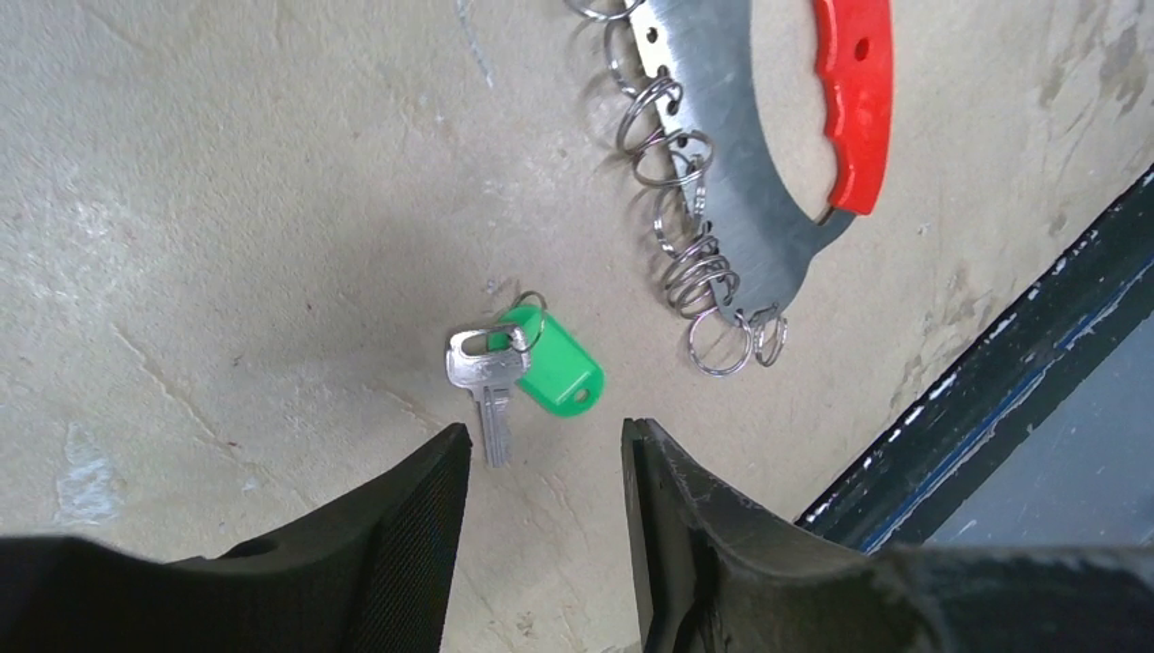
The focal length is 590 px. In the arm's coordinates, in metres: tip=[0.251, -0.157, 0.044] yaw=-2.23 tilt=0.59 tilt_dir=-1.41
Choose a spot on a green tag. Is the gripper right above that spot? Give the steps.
Green tag: pixel (562, 381)
Going straight down, the gripper lands at: (508, 363)
Offset right in the image ~ 0.018 m
Offset up in the image ~ -0.010 m
Image right, in the arm's axes = (cos(yaw), sin(yaw)) = (cos(-2.23), sin(-2.23)) = (-0.612, -0.790)
Image up, in the arm's axes = (-sin(yaw), cos(yaw)) = (0.790, -0.612)
Move = offset right * image right + offset up * image up = 0.018 * (-0.612, -0.790) + (-0.010) * (0.790, -0.612) = (-0.019, -0.008) m
Target = tip + move = (0.251, -0.157) + (-0.019, -0.008) = (0.232, -0.165) m
Distance to move = sqrt((-0.019)**2 + (-0.008)**2) = 0.021 m
Lined up (within 0.02 m)? 0.021 >= 0.02, so no
